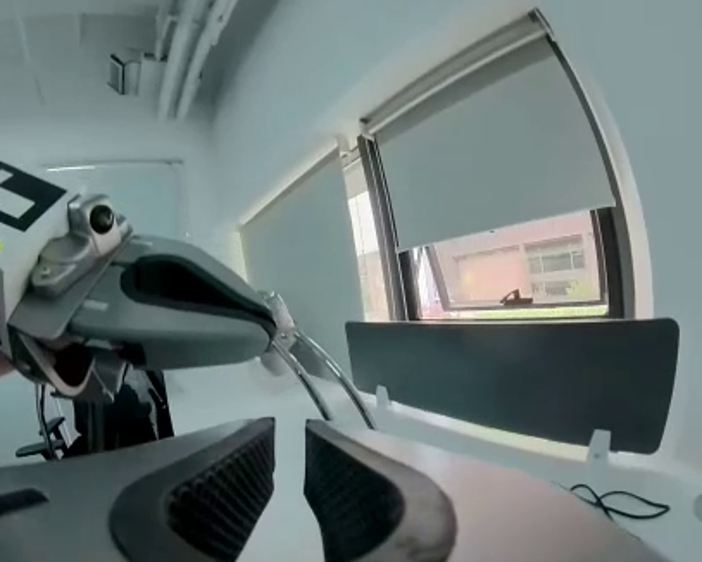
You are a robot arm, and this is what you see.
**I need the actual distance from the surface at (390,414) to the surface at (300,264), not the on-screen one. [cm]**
My estimate is 90.8 centimetres.

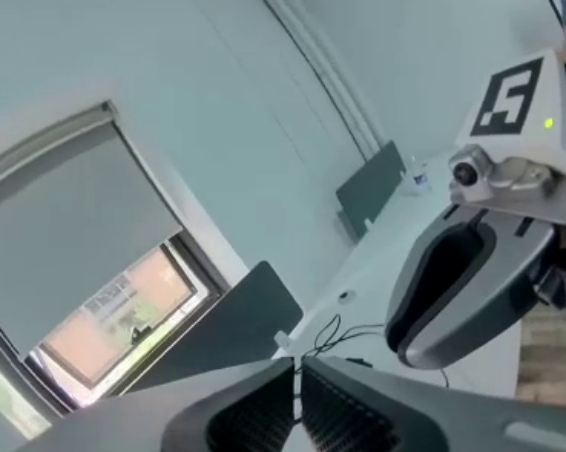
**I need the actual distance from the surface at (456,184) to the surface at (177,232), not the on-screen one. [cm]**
My estimate is 82.3 centimetres.

